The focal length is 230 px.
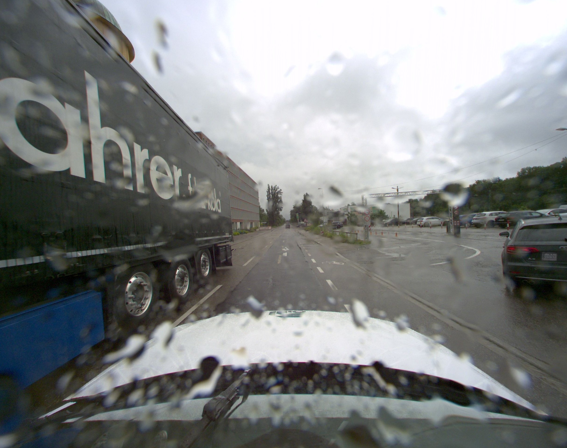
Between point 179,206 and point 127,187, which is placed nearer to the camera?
point 127,187

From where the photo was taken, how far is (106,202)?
8.36 ft

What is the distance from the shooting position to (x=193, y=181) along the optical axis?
5.46 meters

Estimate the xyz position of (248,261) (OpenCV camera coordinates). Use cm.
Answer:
(-143, 151, 911)

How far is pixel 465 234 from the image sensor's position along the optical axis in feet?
54.2

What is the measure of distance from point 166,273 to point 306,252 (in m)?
8.99

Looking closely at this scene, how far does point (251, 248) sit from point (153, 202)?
39.5 feet

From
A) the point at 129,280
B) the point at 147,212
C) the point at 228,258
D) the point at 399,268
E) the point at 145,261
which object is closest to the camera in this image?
the point at 129,280

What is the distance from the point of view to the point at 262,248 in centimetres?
1468

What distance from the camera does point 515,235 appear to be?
433 centimetres

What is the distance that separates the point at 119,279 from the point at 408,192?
62.1 feet

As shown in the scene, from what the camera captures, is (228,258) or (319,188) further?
(319,188)

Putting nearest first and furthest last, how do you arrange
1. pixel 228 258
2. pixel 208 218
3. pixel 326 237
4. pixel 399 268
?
pixel 208 218
pixel 399 268
pixel 228 258
pixel 326 237

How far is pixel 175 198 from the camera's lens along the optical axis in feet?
13.6

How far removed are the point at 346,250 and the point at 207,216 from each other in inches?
353

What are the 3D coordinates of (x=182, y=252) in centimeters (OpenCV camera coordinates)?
(-178, 49, 398)

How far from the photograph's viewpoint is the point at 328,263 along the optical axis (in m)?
8.76

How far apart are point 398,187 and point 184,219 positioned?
52463 mm

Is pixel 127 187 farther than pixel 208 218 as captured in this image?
No

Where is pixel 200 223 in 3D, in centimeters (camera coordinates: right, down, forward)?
(-201, -1, 548)

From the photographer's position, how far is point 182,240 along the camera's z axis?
4385 millimetres

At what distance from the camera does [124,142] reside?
3019 mm

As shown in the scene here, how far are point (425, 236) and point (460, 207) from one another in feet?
11.3
